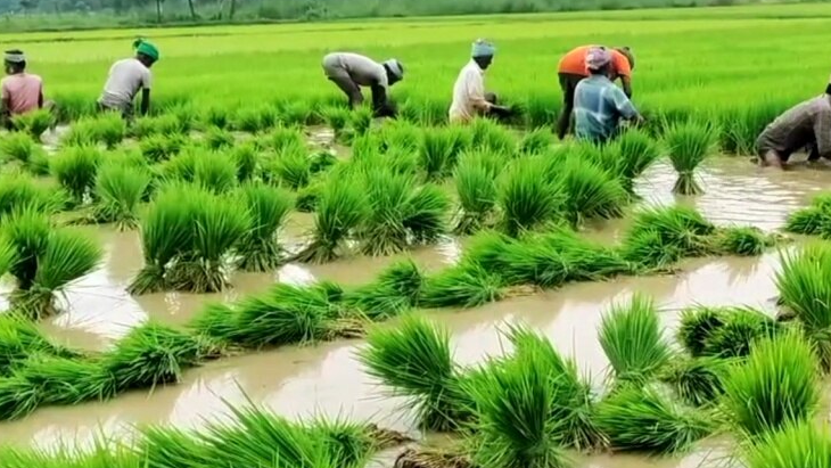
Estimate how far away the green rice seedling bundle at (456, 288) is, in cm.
430.9
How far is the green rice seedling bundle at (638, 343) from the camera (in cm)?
328.9
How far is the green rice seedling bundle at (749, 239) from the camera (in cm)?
506.6
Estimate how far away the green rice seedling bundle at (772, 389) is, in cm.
268.9
